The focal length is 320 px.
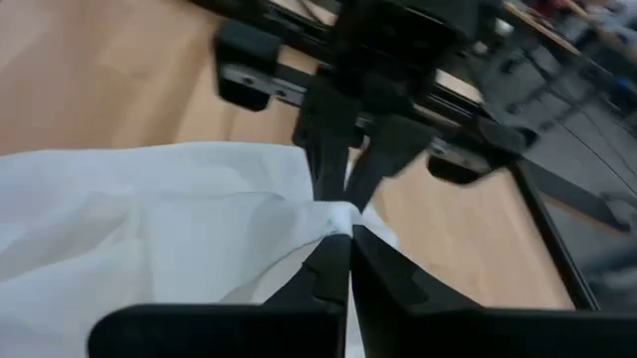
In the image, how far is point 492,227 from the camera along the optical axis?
1.485ft

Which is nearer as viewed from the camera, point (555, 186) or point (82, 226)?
point (82, 226)

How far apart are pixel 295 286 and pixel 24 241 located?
0.221 m

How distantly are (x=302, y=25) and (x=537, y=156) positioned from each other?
3.207 m

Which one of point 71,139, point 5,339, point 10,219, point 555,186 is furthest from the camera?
point 555,186

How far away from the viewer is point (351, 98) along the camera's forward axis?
0.585ft

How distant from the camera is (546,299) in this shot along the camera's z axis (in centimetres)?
41.5

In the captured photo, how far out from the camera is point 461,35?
5.80 inches

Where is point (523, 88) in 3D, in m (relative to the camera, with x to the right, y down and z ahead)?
(2.372, -1.090, 3.771)

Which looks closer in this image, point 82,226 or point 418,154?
point 418,154

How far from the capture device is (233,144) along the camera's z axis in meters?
0.296

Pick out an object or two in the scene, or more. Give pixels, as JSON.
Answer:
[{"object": "peak", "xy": [335, 218]}]

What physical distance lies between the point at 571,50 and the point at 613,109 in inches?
57.03

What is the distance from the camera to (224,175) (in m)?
0.279

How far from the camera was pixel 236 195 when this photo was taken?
0.887ft

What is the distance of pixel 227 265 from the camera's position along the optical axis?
240 millimetres

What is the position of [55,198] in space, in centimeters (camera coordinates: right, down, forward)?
(-17.9, 1.2, 21.3)

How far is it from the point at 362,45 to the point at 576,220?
3.167 meters
